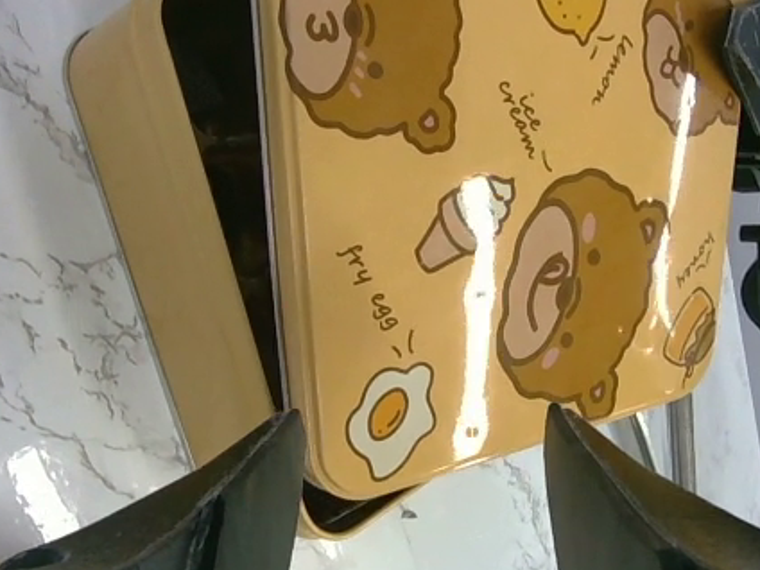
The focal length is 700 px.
Could you estimate how far the lid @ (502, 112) is from the fingertips of the gripper? Report lengths in m. Return JSON.
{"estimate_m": 0.105}
